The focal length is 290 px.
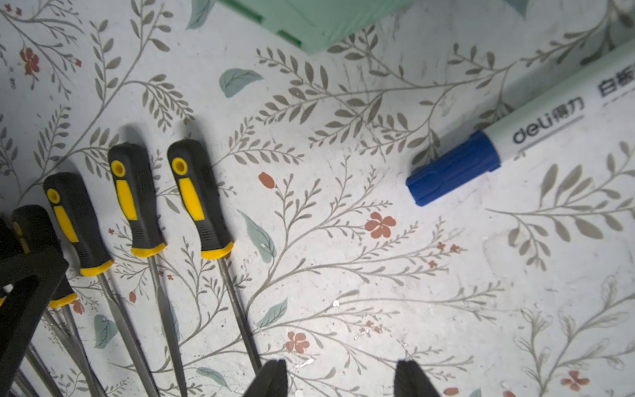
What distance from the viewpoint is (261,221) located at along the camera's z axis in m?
0.171

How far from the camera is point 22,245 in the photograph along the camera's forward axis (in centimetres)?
21.1

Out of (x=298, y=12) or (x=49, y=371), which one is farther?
(x=49, y=371)

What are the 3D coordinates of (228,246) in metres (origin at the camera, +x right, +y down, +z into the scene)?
(-0.050, 0.026, 0.174)

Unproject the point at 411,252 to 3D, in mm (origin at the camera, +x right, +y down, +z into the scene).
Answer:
(50, 26, 150)

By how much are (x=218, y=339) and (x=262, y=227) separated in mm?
87

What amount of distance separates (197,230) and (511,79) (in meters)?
0.170

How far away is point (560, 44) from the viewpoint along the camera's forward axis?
11.1 cm

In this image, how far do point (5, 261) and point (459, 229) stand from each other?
0.862 feet

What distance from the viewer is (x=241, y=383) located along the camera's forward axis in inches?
8.18

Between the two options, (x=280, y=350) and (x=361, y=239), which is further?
(x=280, y=350)

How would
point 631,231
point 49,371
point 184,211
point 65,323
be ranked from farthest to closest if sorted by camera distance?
point 49,371
point 65,323
point 184,211
point 631,231

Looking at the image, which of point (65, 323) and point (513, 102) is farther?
point (65, 323)

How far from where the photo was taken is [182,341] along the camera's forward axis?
21.3 centimetres

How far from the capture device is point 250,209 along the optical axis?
0.563 ft

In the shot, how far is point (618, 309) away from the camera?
12.8 centimetres

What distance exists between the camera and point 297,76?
14.5 cm

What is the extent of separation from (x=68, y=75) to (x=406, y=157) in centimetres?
19.5

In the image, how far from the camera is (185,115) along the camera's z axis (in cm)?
16.8

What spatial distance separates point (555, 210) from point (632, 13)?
0.244ft

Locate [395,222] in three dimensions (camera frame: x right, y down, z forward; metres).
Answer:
(0.040, 0.011, 0.148)

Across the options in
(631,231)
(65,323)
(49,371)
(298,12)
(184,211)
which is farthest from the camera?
(49,371)

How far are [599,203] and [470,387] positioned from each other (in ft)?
0.372
